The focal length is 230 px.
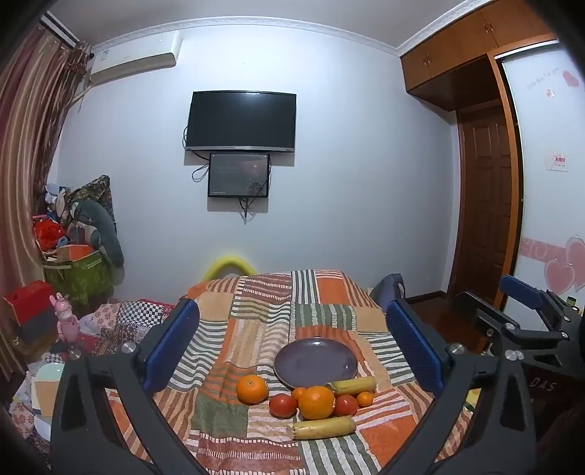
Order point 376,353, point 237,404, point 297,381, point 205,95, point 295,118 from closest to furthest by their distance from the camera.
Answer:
point 237,404
point 297,381
point 376,353
point 205,95
point 295,118

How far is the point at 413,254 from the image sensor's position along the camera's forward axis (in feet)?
6.04

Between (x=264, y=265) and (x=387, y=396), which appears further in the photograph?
(x=264, y=265)

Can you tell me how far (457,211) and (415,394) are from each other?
2.13 m

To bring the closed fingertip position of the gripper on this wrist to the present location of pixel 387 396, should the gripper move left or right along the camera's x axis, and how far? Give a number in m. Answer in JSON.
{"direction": "right", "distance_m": 0.193}

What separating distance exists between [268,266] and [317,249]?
0.38m

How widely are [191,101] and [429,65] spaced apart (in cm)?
189.0

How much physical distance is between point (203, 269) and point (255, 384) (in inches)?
49.45

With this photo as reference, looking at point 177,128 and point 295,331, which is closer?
point 295,331

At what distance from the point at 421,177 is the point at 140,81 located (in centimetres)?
249.9

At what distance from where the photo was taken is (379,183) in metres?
1.65

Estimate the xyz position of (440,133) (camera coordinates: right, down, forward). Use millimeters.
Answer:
(1473, -1025, 1720)

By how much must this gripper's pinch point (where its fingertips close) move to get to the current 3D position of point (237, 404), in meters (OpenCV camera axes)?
(-0.110, 0.297, 0.208)

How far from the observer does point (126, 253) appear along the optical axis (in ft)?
4.35

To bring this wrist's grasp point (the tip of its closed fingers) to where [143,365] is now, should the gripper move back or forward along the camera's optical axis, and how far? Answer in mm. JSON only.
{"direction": "back", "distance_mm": 70}

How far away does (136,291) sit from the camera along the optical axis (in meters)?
1.39

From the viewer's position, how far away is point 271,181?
148.3 cm

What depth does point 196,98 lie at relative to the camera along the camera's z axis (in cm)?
120.6

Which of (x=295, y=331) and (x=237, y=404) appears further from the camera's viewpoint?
(x=295, y=331)

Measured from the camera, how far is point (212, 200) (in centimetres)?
142.1

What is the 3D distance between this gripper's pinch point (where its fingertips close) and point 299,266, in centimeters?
150.7

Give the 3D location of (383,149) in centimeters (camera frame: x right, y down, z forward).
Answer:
(72.3, -69.5, 161.2)

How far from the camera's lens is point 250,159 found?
1354 mm

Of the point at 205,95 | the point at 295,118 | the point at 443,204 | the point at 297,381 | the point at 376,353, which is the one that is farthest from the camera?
the point at 443,204

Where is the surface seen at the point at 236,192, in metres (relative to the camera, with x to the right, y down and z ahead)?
(-0.362, -0.271, 1.371)

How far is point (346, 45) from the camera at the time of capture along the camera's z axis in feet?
4.58

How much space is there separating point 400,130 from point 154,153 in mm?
1942
